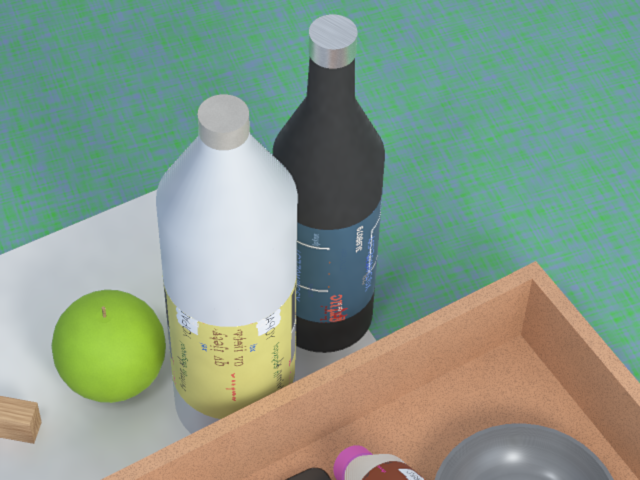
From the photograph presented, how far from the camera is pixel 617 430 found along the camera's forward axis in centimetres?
117.5

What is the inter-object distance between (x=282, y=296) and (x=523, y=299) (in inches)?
8.76

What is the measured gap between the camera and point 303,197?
43.32 inches

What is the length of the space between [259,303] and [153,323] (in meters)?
0.15

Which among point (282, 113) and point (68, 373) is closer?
point (68, 373)

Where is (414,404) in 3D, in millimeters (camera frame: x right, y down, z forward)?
(69, 120, 1212)

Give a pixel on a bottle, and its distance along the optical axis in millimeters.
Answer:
(333, 194), 1093 millimeters

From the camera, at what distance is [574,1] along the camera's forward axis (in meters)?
1.48

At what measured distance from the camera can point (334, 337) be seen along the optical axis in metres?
1.23

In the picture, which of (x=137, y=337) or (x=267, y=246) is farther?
(x=137, y=337)

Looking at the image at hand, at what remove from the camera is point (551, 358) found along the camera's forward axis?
48.06 inches

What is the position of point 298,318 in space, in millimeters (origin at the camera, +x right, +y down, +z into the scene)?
(-16, 57, 1214)

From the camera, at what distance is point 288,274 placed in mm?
1061

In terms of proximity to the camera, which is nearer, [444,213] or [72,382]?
[72,382]

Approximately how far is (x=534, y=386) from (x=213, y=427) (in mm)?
255

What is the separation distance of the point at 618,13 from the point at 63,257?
54.1cm

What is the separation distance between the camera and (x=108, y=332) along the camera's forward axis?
1160 mm

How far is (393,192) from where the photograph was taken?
52.72 inches
